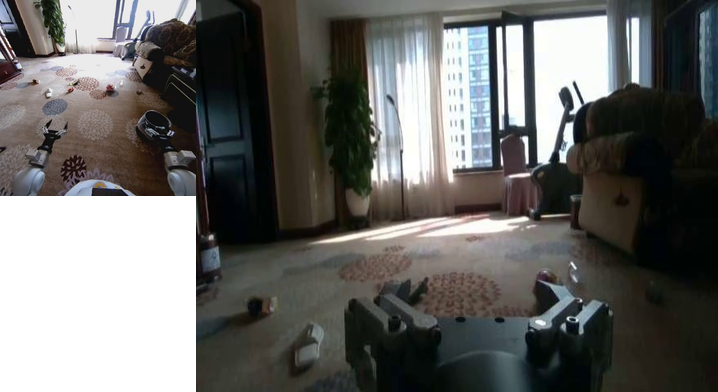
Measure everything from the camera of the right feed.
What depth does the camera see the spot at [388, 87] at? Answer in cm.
Approximately 406.4 centimetres.
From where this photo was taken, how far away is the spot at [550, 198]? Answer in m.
Close to 3.368 metres.
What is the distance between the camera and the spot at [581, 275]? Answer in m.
The camera is 1.650 metres from the spot at [581, 275].
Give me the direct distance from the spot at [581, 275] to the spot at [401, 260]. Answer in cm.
That's roughly 132.8 centimetres.
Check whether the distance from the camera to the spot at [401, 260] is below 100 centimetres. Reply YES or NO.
NO
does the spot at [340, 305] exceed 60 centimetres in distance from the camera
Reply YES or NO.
YES
